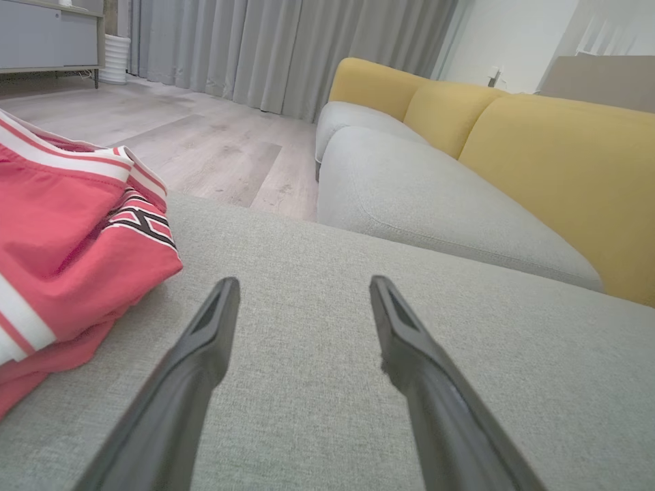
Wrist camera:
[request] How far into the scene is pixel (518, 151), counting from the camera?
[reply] 47.7 in, roughly.
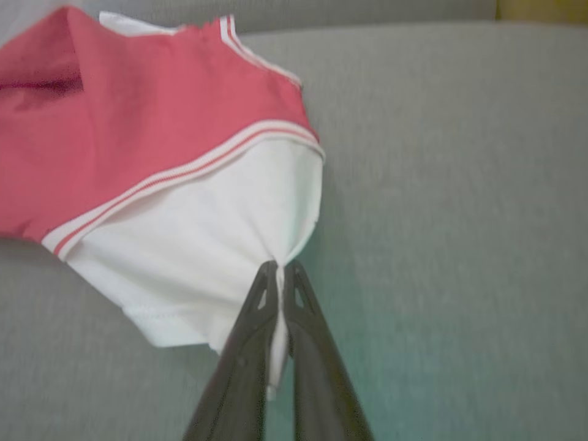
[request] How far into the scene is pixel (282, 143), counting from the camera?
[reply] 6.0 in, roughly.
